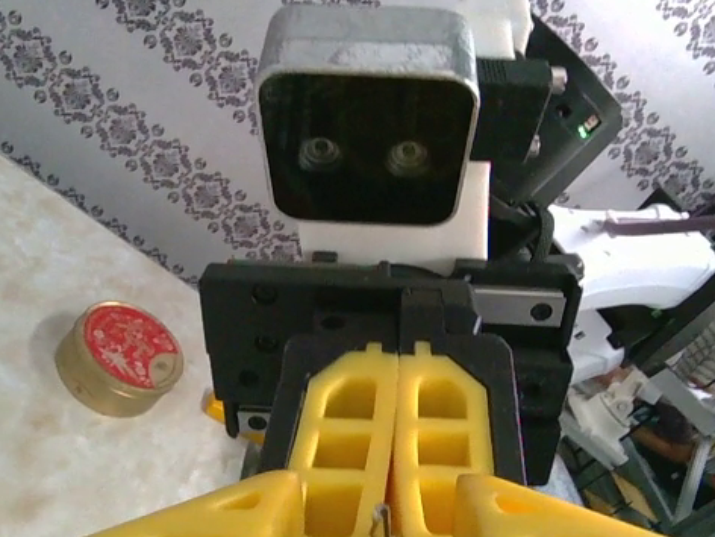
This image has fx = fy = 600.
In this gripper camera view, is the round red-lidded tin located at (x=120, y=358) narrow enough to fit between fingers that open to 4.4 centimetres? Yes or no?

no

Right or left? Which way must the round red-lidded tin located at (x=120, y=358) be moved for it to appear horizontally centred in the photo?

right

